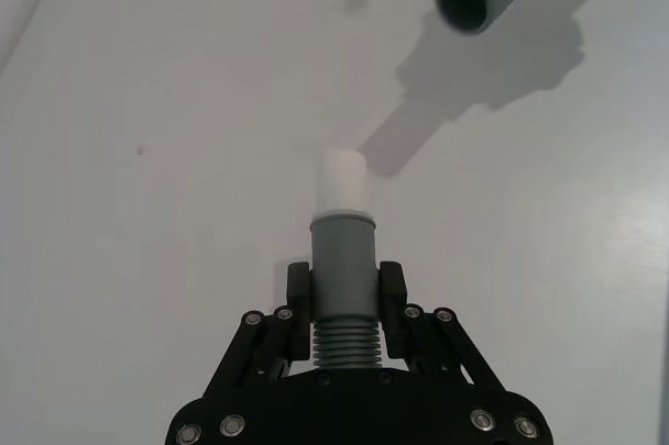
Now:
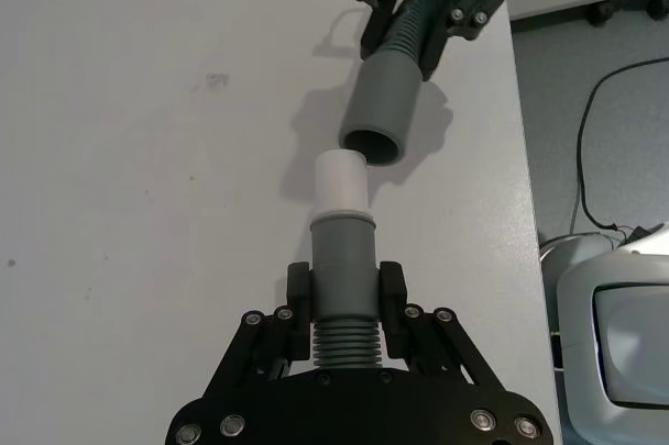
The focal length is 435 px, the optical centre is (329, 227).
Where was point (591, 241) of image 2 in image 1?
out of view
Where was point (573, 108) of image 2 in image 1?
out of view
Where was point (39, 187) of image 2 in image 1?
[211, 73]
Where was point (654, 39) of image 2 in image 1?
out of view
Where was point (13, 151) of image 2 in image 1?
[195, 36]
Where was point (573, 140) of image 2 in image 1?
out of view
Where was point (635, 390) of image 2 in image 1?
out of view
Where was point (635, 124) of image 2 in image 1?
out of view
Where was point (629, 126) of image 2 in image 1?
out of view
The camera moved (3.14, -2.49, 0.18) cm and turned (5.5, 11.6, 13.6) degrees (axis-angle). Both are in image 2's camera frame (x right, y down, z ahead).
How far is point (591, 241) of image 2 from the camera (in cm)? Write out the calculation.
Same point in image 1: out of view, so can't triangulate
Estimated depth ≈ 75.7 cm
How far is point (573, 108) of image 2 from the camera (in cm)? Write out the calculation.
Same point in image 1: out of view, so can't triangulate
Estimated depth ≈ 103.8 cm
